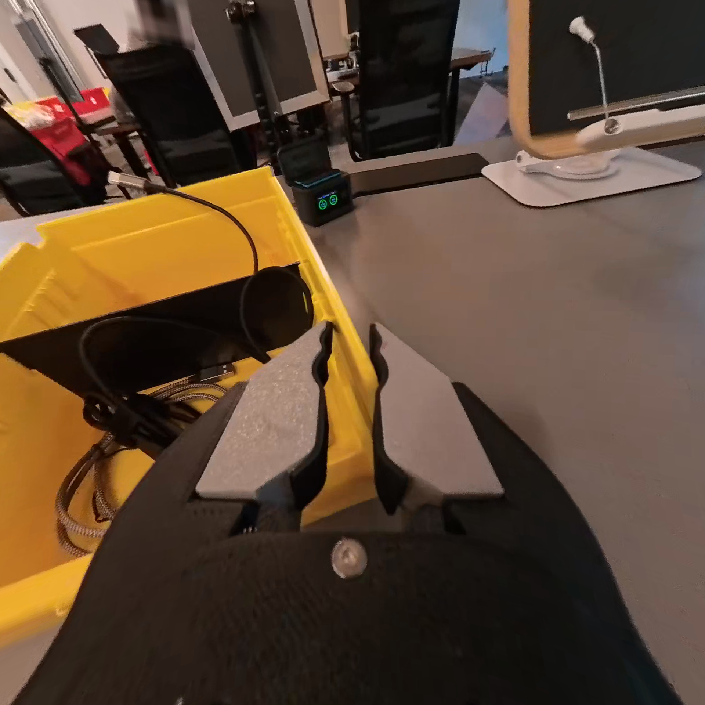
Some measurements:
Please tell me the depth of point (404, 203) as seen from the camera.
17.0 inches
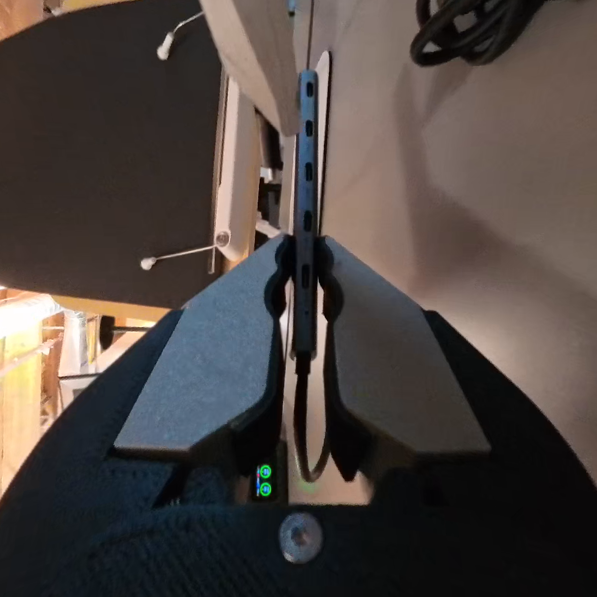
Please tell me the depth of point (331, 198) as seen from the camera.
13.1 inches
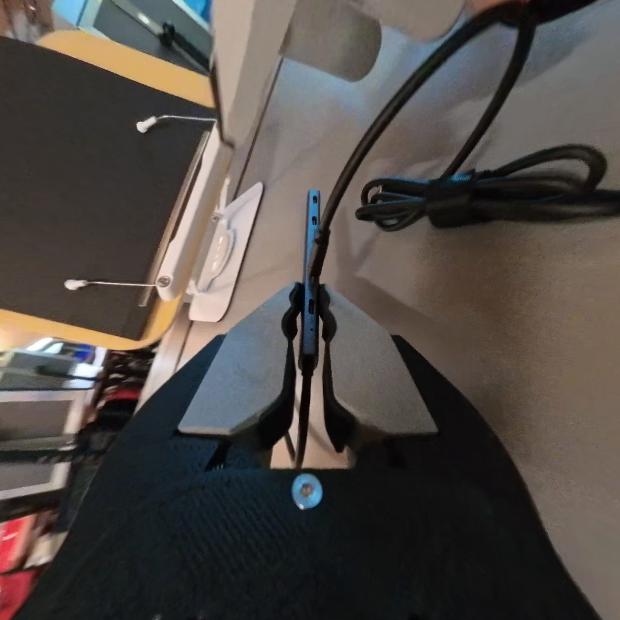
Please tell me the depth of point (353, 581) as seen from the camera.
1.6 inches
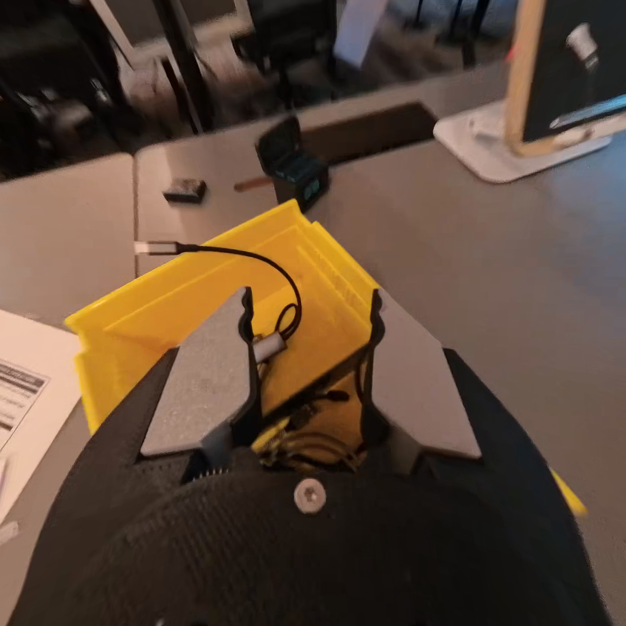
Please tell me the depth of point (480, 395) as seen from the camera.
2.9 inches
